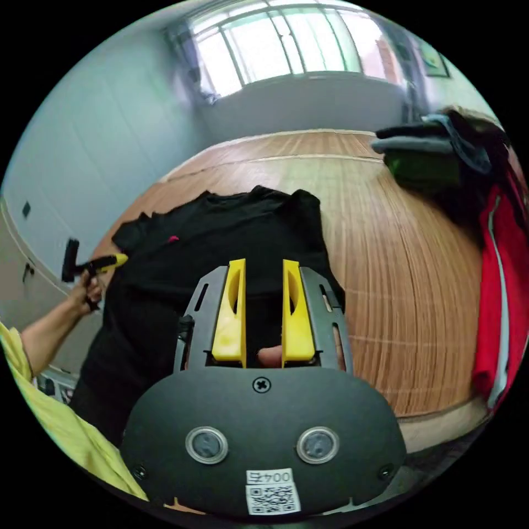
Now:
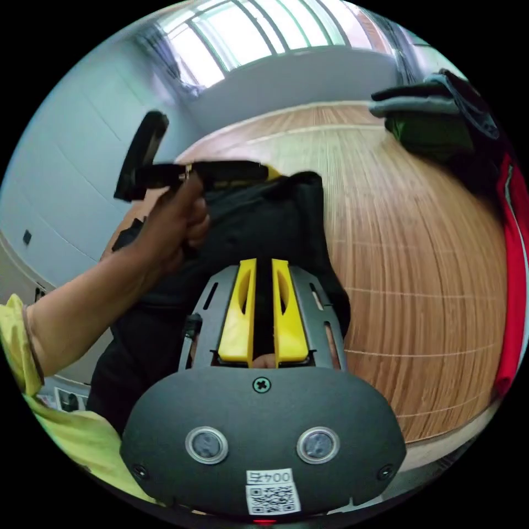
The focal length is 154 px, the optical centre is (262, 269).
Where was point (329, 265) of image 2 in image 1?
[327, 270]
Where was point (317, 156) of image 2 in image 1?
[321, 182]
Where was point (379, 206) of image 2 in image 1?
[368, 230]
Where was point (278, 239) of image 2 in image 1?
[287, 248]
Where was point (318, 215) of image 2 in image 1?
[321, 232]
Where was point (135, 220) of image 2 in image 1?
[142, 213]
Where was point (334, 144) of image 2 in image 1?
[336, 172]
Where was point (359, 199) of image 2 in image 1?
[353, 223]
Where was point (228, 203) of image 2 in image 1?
[242, 213]
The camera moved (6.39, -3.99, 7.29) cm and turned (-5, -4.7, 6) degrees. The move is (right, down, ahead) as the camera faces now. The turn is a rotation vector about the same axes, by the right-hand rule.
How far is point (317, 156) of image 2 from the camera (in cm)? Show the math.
Same point in image 1: (321, 182)
Lens distortion: too large to triangulate
Depth ≈ 51.7 cm
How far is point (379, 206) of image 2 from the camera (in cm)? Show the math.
Same point in image 1: (368, 230)
Lens distortion: too large to triangulate
Depth ≈ 31.9 cm
